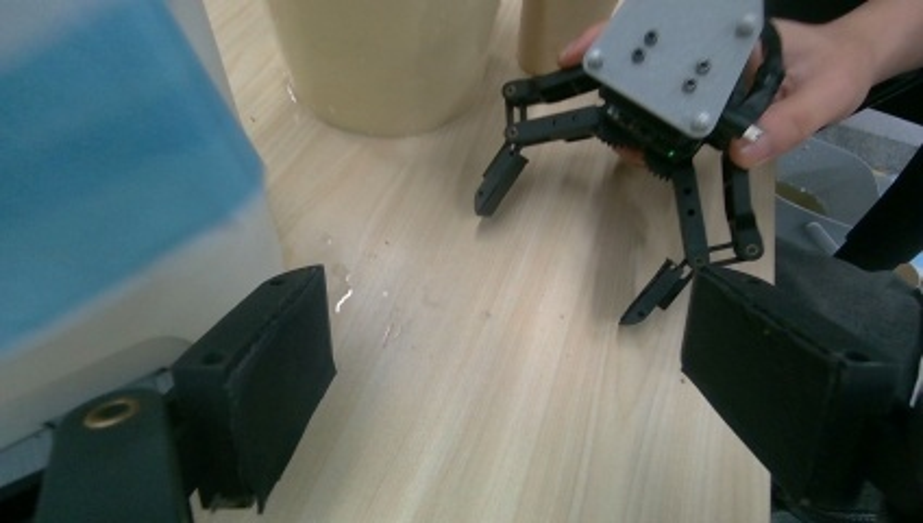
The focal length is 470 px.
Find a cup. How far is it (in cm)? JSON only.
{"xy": [386, 57], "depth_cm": 25.0}
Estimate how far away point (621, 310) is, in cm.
25.4
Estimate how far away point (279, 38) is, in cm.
26.5
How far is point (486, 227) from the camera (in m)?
0.272
